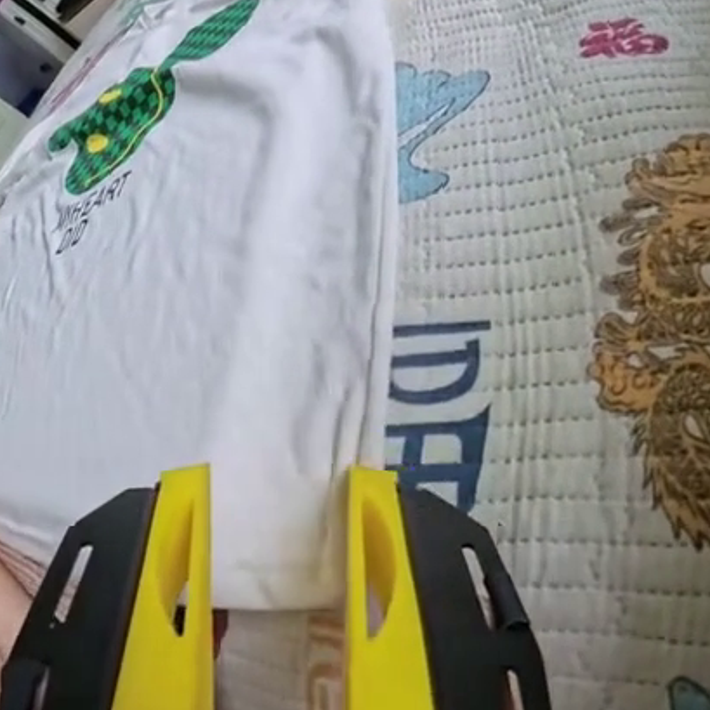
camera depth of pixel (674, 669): 5.7 in
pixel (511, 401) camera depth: 9.2 in
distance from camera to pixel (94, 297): 16.8 in
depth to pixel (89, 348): 15.6 in
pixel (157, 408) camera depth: 12.5 in
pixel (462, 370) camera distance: 9.9 in
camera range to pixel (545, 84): 12.3 in
